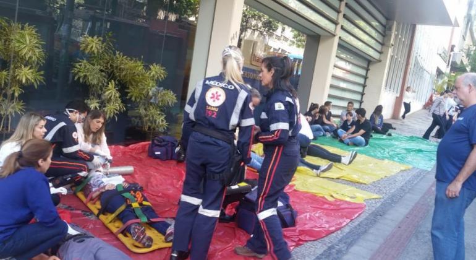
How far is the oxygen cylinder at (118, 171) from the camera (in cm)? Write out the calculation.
Edges: (106, 170), (134, 170)
Actual span ~ 37.0 cm
Span in pixels = 134 - 106 = 28 px
Focal length ~ 400 px
Distance from the camera = focal length * actual span / span in pixels = 400 * 37.0 / 28 = 528.6 cm
